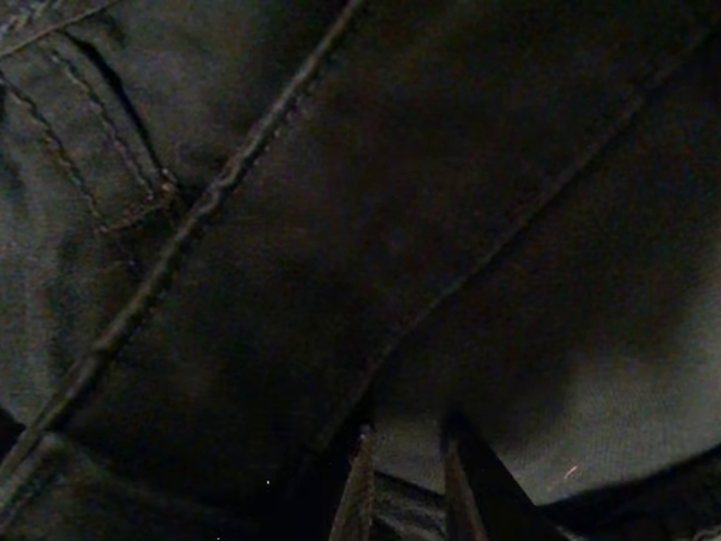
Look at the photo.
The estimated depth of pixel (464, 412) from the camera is 0.097 metres.
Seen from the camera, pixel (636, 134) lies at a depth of 0.086 metres.
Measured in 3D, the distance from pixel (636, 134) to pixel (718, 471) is 0.080 metres.
